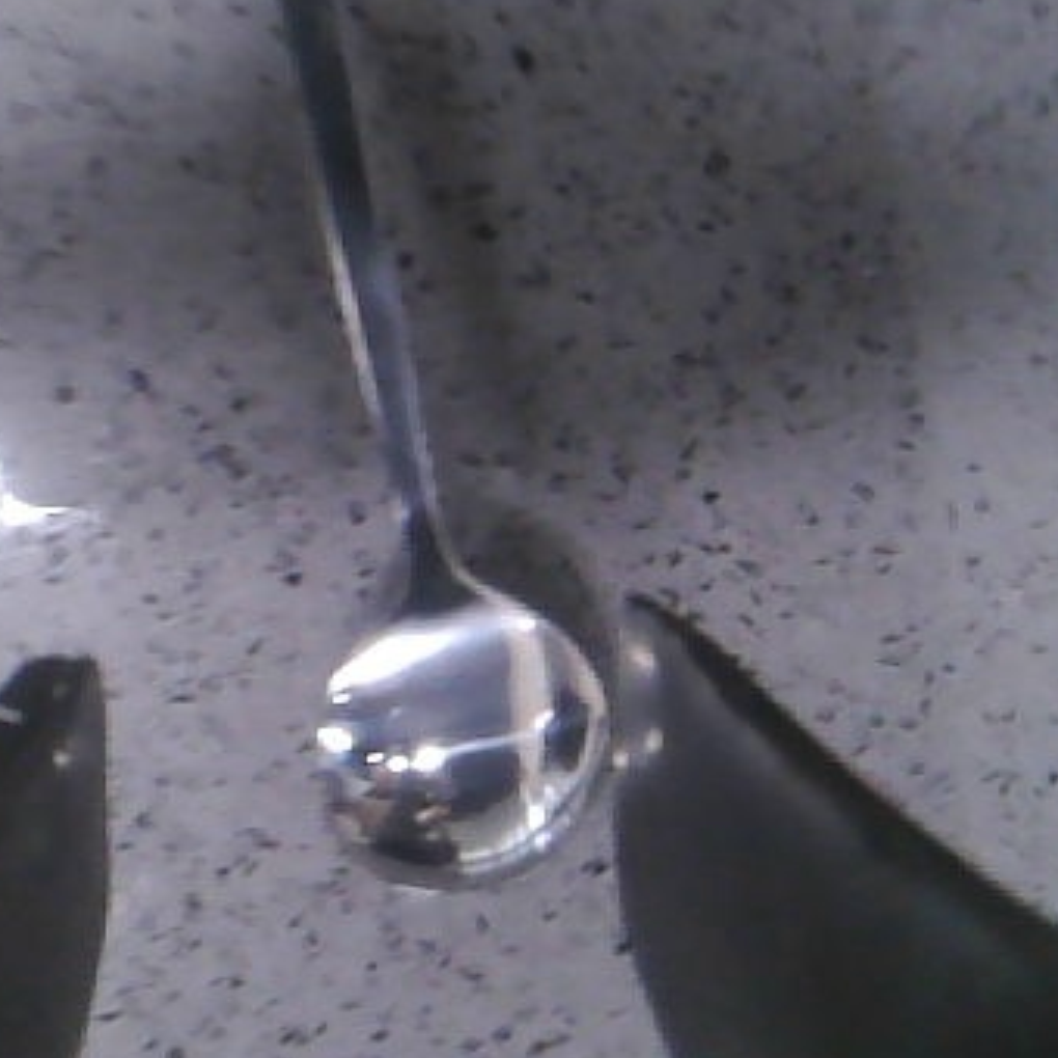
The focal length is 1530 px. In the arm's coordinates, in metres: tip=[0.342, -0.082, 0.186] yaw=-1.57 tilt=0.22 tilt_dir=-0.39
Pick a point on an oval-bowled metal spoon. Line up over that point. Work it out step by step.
Oval-bowled metal spoon: pixel (465, 707)
Where the gripper would land: (322, 510)
Gap right in the picture: about 0.017 m
Gap up in the picture: about -0.026 m
Picture right, in the arm's axes = (cos(yaw), sin(yaw)) = (cos(-1.57), sin(-1.57)) = (0.001, -1.000)
Picture up, in the arm's axes = (-sin(yaw), cos(yaw)) = (1.000, 0.001)
Move = gap right * picture right + gap up * picture up = 0.017 * (0.001, -1.000) + (-0.026) * (1.000, 0.001) = (-0.026, -0.017) m
Goal = tip + move = (0.342, -0.082) + (-0.026, -0.017) = (0.316, -0.099) m
Distance to move = sqrt((-0.026)^2 + (-0.017)^2) = 0.031 m
Lined up before moving (within 0.02 m)? 0.031 >= 0.02, so no
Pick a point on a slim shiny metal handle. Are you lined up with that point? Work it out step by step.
Slim shiny metal handle: pixel (362, 284)
Where the gripper would land: (322, 510)
Gap right in the picture: about 0.005 m
Gap up in the picture: about 0.028 m
Picture right, in the arm's axes = (cos(yaw), sin(yaw)) = (cos(-1.57), sin(-1.57)) = (0.001, -1.000)
Picture up, in the arm's axes = (-sin(yaw), cos(yaw)) = (1.000, 0.001)
Move = gap right * picture right + gap up * picture up = 0.005 * (0.001, -1.000) + 0.028 * (1.000, 0.001) = (0.028, -0.005) m
Goal = tip + move = (0.342, -0.082) + (0.028, -0.005) = (0.370, -0.087) m
Distance to move = sqrt(0.028^2 + (-0.005)^2) = 0.028 m
Lined up (within 0.02 m)? 0.028 >= 0.02, so no
